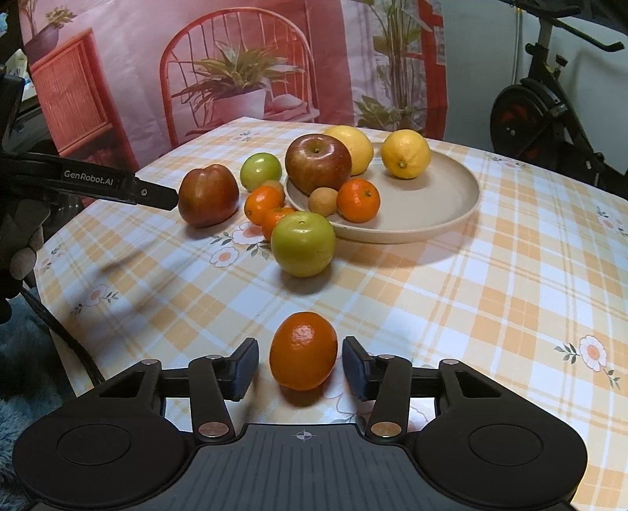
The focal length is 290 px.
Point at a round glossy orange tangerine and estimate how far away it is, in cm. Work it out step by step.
Position in the image: (303, 349)
Opposite edges: (291, 389), (316, 313)
Apparent size = √((316 − 291)² + (389 − 313)²) = 80 px
Physical size ≈ 3.8 cm
Depth = focal length × physical size ÷ apparent size = 290 × 3.8 ÷ 80 = 13.8 cm
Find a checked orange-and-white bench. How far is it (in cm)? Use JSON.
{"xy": [490, 283], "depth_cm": 18.4}
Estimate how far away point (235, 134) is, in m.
0.539
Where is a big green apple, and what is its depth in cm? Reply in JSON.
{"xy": [303, 244], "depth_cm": 19.2}
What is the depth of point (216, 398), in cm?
6.8
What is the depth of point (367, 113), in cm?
78.8
